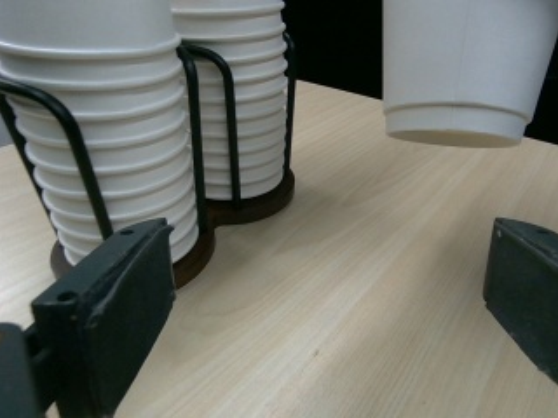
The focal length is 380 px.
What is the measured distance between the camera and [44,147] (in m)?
0.19

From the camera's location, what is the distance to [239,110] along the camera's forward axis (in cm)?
25.3

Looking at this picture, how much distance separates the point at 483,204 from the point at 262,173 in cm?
19.6

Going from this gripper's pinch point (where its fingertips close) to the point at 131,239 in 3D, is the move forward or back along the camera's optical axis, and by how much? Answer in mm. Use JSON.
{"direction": "back", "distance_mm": 26}

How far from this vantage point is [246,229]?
0.950ft

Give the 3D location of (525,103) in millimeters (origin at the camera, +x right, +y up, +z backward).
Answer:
(99, 42, -145)

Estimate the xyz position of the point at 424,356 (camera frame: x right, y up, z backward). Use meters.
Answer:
(0.078, -0.079, -0.198)

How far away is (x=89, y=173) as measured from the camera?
0.18 m

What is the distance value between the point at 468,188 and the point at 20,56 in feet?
1.11

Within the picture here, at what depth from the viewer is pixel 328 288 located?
239 millimetres

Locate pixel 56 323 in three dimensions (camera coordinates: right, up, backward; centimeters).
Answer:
(-3.5, -1.8, -6.2)

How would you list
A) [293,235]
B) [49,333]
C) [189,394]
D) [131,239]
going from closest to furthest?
1. [49,333]
2. [131,239]
3. [189,394]
4. [293,235]

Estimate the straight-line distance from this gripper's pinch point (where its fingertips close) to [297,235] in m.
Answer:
0.17

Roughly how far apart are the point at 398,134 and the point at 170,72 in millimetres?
117

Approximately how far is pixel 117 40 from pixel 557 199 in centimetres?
36.7

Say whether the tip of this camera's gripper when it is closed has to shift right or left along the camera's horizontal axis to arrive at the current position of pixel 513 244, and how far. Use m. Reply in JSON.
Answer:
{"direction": "right", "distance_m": 0.035}

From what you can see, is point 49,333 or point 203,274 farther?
point 203,274

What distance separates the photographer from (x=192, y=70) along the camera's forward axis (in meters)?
0.22

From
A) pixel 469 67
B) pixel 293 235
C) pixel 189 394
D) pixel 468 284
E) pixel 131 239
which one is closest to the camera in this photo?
pixel 131 239

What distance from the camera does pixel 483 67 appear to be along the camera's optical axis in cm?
14.0

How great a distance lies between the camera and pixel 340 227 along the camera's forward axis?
292mm

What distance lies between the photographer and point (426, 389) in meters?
0.18

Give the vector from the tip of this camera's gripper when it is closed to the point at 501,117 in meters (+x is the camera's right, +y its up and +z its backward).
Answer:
(0.072, 0.043, -0.032)

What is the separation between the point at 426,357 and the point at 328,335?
5.3cm

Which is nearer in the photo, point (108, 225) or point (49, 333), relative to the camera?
point (49, 333)

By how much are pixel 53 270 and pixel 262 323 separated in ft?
0.44

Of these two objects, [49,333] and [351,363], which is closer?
[49,333]
